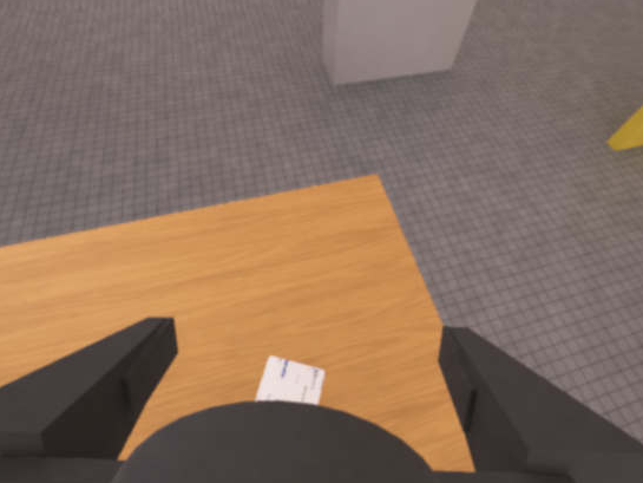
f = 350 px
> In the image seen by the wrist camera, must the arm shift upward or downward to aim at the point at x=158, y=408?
down
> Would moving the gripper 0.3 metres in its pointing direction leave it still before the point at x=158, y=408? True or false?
False.
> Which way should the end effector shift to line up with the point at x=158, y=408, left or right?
left
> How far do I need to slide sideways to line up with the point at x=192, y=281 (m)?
0.141 to the left
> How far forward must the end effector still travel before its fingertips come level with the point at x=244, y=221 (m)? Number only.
0.263
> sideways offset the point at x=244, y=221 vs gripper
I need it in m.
0.099 to the left
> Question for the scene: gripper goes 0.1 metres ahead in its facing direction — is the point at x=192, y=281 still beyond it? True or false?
True.
